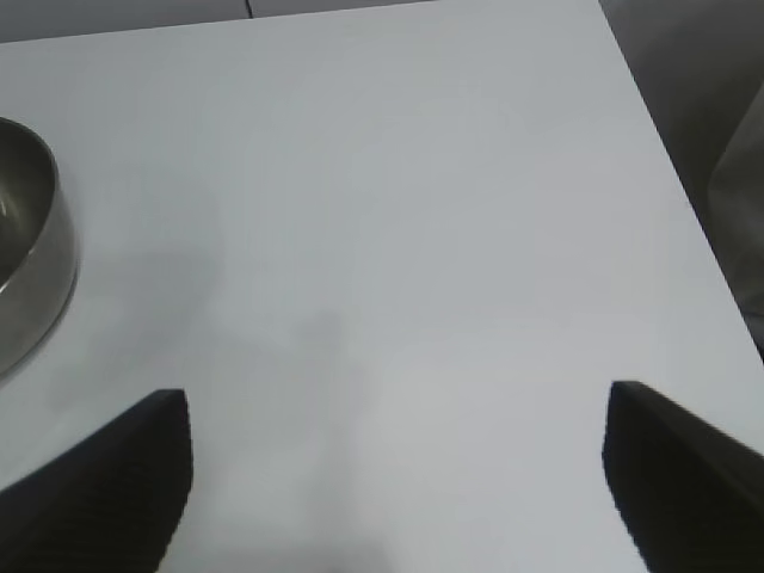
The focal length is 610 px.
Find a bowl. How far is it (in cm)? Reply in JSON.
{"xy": [38, 245], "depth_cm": 33.7}
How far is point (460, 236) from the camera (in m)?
0.417
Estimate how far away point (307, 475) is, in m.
0.318
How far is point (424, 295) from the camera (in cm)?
38.8
